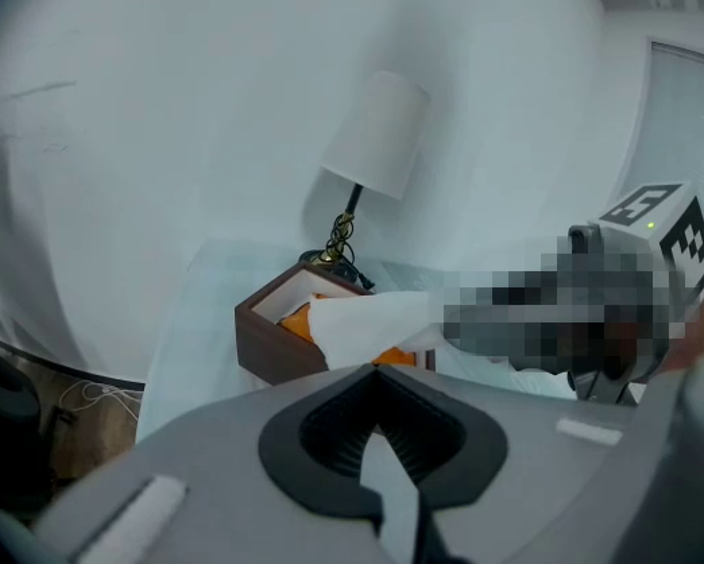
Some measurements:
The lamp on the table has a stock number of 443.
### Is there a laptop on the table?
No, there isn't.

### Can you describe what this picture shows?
A gripper's camera view shows a table against a pale wall with a lamp and an open brown box holding something orange and white, while another device reaches in from the right.

### How far does point (x=327, y=235) lie from the point of view of this shot? Round it.
~49 centimeters

### please estimate depth for the tissue box seen at (x=274, y=343)
Round it.
~18 centimeters

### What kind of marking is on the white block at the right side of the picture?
It has black-and-white square patterns like printed fiducial markers.

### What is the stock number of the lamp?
The lamp's stock number is 443.

